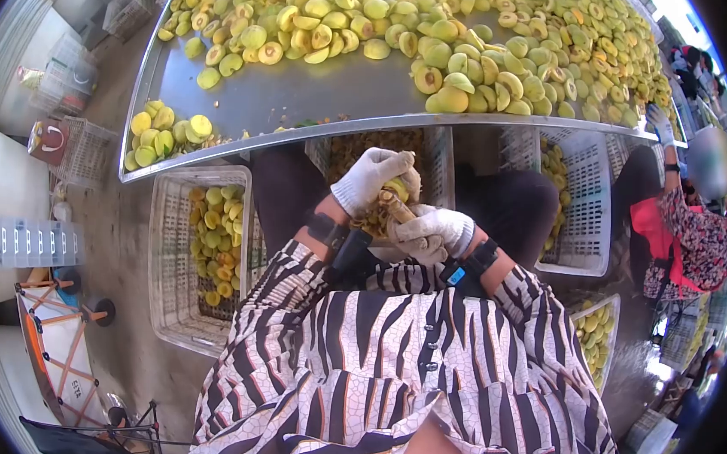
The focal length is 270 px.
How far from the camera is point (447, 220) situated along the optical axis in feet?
1.207

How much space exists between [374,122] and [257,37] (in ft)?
1.099

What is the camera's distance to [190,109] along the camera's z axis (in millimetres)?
503

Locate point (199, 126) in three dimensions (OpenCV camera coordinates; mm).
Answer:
(-345, -213, 451)

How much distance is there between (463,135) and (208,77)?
34.47 inches

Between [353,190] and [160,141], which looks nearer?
[353,190]

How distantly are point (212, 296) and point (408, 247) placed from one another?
0.791 metres

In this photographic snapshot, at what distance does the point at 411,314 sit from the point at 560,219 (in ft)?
2.905

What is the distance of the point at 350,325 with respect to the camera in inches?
11.18

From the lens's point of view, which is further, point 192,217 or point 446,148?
point 192,217

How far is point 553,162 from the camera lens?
79.1 centimetres

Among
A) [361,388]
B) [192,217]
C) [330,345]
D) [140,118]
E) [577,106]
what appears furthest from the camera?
[192,217]

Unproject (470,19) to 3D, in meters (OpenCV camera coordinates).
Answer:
(0.297, -0.543, 0.496)

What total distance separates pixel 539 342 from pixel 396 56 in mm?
618

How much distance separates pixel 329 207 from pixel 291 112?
0.819 ft

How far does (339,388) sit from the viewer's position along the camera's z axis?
0.194 meters

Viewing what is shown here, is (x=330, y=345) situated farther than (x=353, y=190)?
No

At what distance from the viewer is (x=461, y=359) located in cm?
23.7

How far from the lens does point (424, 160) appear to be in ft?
2.600

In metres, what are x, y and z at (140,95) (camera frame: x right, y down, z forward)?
(-0.626, -0.373, 0.474)

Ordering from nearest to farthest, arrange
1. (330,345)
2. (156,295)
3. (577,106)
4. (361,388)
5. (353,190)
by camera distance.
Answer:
1. (361,388)
2. (330,345)
3. (353,190)
4. (577,106)
5. (156,295)

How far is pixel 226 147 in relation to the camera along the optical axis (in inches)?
17.54

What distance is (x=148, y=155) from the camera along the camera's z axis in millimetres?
435
